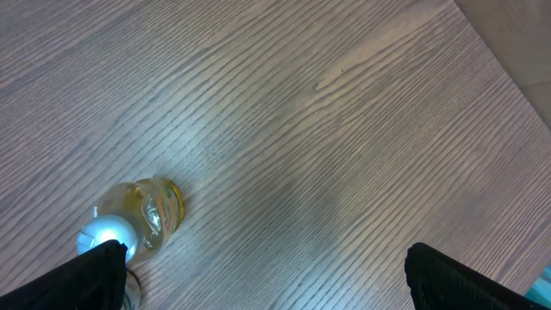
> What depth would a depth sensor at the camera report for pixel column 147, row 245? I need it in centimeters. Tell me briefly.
Roughly 18.8 cm from the viewpoint.
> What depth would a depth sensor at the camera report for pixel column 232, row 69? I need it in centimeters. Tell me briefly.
Roughly 33.7 cm from the viewpoint.
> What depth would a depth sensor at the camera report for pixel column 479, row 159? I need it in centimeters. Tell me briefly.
Roughly 39.6 cm from the viewpoint.
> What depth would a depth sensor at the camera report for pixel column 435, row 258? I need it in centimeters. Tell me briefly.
Roughly 8.0 cm from the viewpoint.
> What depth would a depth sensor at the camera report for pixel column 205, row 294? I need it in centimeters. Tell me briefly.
Roughly 31.7 cm from the viewpoint.
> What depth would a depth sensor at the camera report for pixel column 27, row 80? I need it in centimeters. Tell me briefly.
Roughly 29.5 cm from the viewpoint.
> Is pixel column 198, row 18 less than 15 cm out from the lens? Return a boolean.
false
